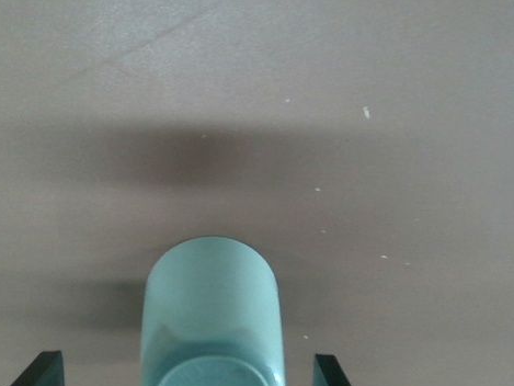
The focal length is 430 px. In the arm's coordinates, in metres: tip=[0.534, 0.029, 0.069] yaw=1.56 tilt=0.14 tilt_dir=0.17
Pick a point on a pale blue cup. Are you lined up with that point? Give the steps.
Pale blue cup: pixel (212, 348)
Where the gripper would land: (192, 364)
Error right in the picture ≈ 0.007 m
Error up in the picture ≈ 0.013 m
Picture right, in the arm's axes = (cos(yaw), sin(yaw)) = (cos(1.56), sin(1.56)) = (0.011, 1.000)
Picture up, in the arm's axes = (-sin(yaw), cos(yaw)) = (-1.000, 0.011)
Move = error right · picture right + error up · picture up = 0.007 · (0.011, 1.000) + 0.013 · (-1.000, 0.011) = (-0.013, 0.007) m
New position = tip + move = (0.534, 0.029) + (-0.013, 0.007) = (0.521, 0.036) m
Length of the move = √((-0.013)² + 0.007²) = 0.015 m
Lined up (within 0.02 m)? 0.015 < 0.02, so yes
